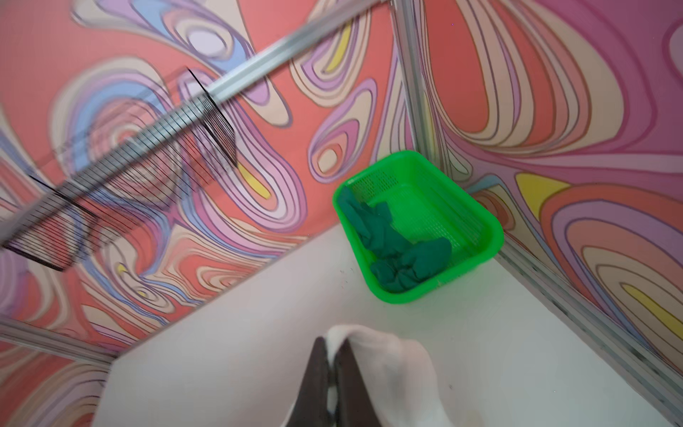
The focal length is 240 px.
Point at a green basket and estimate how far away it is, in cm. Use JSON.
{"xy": [432, 208], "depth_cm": 61.9}
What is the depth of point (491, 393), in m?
0.374
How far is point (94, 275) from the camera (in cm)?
65.1
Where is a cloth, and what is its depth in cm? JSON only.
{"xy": [406, 264], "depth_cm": 46.6}
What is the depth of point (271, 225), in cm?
72.7
